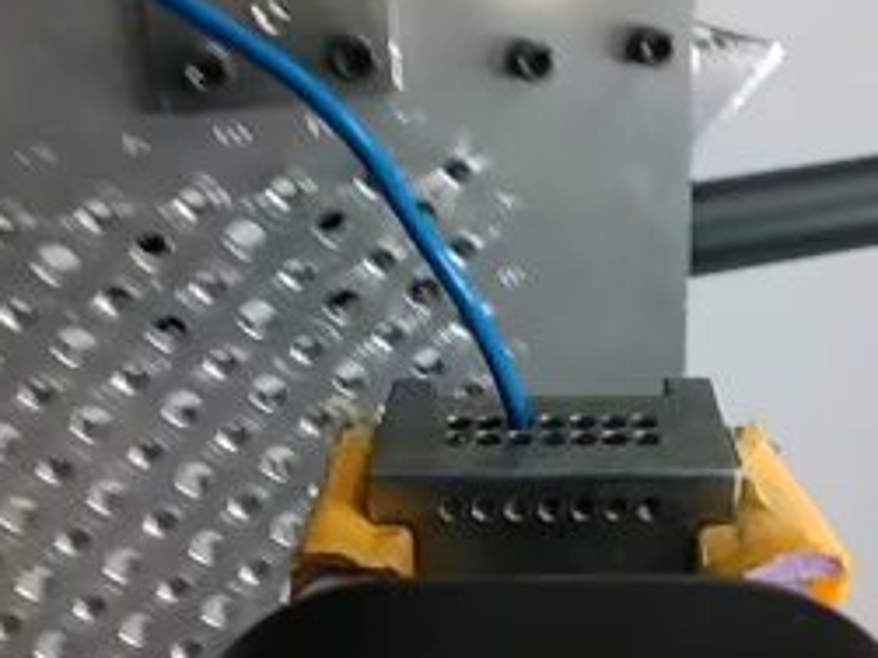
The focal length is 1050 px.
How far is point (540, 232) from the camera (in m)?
0.26
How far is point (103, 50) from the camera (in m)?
0.22
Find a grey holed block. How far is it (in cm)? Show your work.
Pixel: (550, 481)
Endpoints: (365, 477), (739, 477)
Size in the image = 739 - 365 = 374 px
Actual size ~ 4.2 cm
Distance = focal length * actual size / size in the image = 1050 * 4.2 / 374 = 11.8 cm
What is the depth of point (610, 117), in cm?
25.8
